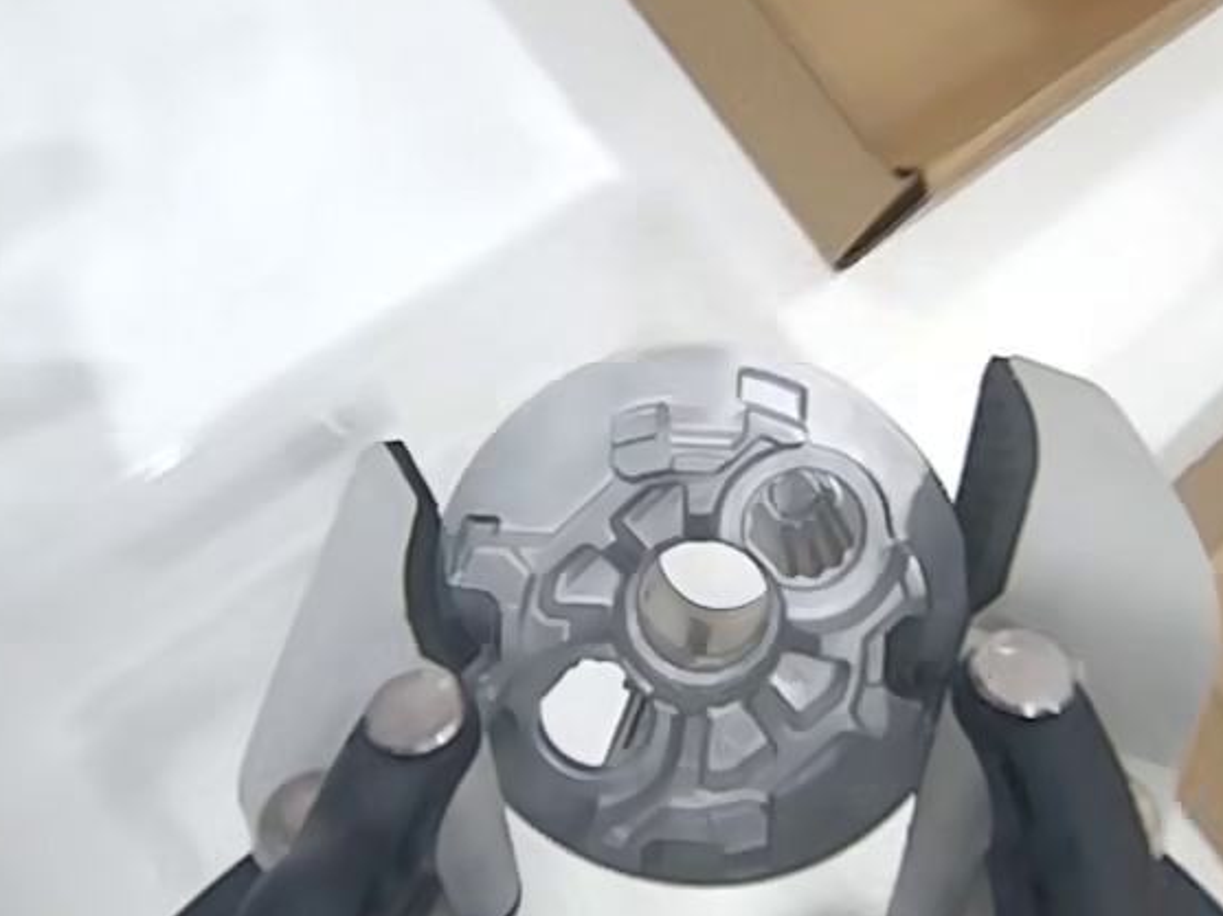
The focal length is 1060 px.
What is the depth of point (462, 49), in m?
0.307
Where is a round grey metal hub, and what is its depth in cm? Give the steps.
Position in the image: (734, 515)
Endpoints: (658, 352), (776, 874)
Size in the image = √((776 − 658)² + (874 − 352)²) = 535 px
Real size ≈ 5.4 cm
Depth = focal length × real size ÷ size in the image = 1060 × 5.4 ÷ 535 = 10.7 cm
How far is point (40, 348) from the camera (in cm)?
27.1
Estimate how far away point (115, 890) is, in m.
0.255
